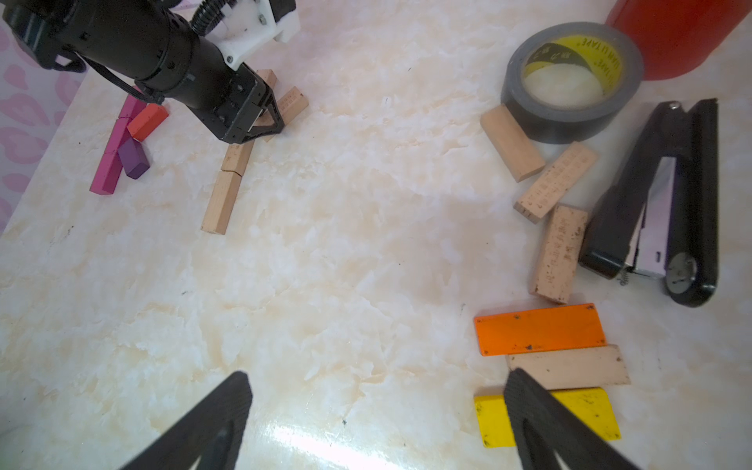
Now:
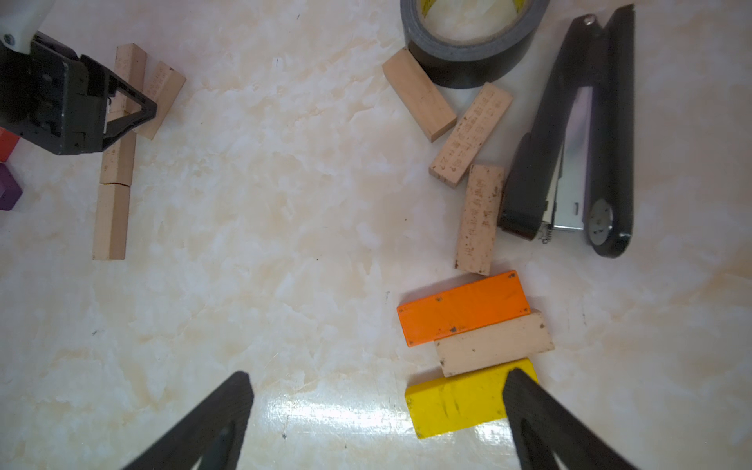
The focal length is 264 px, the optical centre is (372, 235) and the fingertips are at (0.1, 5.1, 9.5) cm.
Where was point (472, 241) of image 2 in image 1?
[553, 270]
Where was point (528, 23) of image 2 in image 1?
[618, 101]
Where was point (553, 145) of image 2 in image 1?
[637, 200]
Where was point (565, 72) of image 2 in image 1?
[650, 143]
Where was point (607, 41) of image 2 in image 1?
[690, 124]
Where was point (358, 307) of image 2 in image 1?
[434, 313]
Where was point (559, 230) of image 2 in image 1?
[639, 274]
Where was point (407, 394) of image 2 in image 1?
[477, 401]
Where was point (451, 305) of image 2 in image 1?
[528, 324]
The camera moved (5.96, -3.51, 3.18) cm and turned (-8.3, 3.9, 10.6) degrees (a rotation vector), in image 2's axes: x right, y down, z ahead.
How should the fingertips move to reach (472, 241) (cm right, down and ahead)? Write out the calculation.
In image 1: (553, 270)
Lens distortion: small
Without the rotation = (553, 270) rotated by (8.3, -3.9, -10.6) degrees = (528, 200)
Disparity in x = 528 - 472 = 56 px
Pixels from centre = 528 - 372 = 156 px
Depth = (focal length * move right - pixels from centre * move ahead) / disparity = (264 * 5.96 - 156 * 3.18) / 56 = (1573.44 - 496.08) / 56 = 1077.36 / 56 = 19.2 cm
Right of the camera = (x - centre x) * depth / focal length = (472 - 372) * 19.2 / 264 = 7.3 cm
Down from the camera = (y - centre y) * depth / focal length = (241 - 235) * 19.2 / 264 = 0.4 cm
From the fingertips = (right, down, depth) - fingertips = (7.3, 0.4, 19.2) - (0.1, 5.1, 9.5) = (7.2, -4.7, 9.7) cm
If I closed now, would that point be between the fingertips? no
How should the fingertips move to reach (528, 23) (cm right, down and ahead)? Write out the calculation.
In image 1: (618, 101)
Lens distortion: small
Without the rotation = (618, 101) rotated by (8.3, -3.9, -10.6) degrees = (576, 14)
Disparity in x = 576 - 528 = 48 px
Pixels from centre = 576 - 372 = 204 px
Depth = (focal length * move right - pixels from centre * move ahead) / disparity = (264 * 5.96 - 204 * 3.18) / 48 = (1573.44 - 648.72) / 48 = 924.72 / 48 = 19.3 cm
Right of the camera ≈ 11.5 cm
Down from the camera ≈ -14.5 cm
From the fingertips = (right, down, depth) - fingertips = (11.5, -14.5, 19.3) - (0.1, 5.1, 9.5) = (11.4, -19.6, 9.8) cm
If I closed now, would that point be between the fingertips? no
